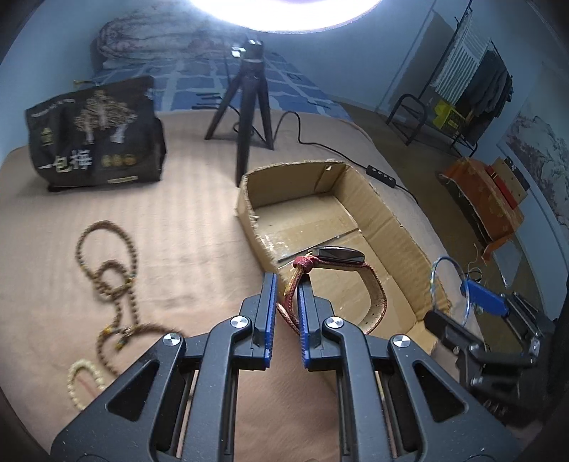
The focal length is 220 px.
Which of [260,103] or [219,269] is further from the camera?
[260,103]

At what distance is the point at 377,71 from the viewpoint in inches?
56.31

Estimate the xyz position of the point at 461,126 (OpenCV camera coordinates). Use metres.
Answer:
(1.822, -1.014, 1.535)

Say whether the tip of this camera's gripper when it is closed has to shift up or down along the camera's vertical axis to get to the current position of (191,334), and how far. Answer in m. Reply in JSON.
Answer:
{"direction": "down", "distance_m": 0.070}

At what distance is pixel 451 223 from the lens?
1.066 m

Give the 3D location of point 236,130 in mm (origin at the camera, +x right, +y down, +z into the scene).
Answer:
(-93, -180, 385)

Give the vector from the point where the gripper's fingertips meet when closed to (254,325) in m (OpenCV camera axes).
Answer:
(-0.012, 0.004, -0.053)

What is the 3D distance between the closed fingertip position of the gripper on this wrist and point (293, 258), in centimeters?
12.1

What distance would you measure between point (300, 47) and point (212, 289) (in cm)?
163.9

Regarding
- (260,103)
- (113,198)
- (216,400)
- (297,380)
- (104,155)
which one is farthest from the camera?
(260,103)

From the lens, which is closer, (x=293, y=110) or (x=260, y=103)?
(x=260, y=103)

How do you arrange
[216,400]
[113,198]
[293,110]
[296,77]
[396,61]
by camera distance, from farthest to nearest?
[396,61]
[296,77]
[293,110]
[113,198]
[216,400]

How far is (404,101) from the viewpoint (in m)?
1.581

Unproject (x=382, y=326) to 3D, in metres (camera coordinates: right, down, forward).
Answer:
(0.118, 0.123, 0.225)

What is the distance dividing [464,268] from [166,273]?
4.180 ft

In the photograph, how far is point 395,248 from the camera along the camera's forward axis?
266 millimetres

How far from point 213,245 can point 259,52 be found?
0.248 m

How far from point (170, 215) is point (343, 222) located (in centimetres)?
23.3

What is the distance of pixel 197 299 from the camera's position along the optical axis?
199 millimetres

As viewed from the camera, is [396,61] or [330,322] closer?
[330,322]

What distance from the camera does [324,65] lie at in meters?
1.342

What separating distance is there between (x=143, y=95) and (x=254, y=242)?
21.8cm

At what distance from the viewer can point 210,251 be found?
0.767 ft

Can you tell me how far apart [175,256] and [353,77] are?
1912 mm

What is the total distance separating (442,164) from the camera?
1.619 m

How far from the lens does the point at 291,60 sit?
1.254m

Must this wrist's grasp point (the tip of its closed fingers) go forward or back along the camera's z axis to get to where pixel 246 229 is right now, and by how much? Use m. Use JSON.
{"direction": "forward", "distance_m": 0.111}
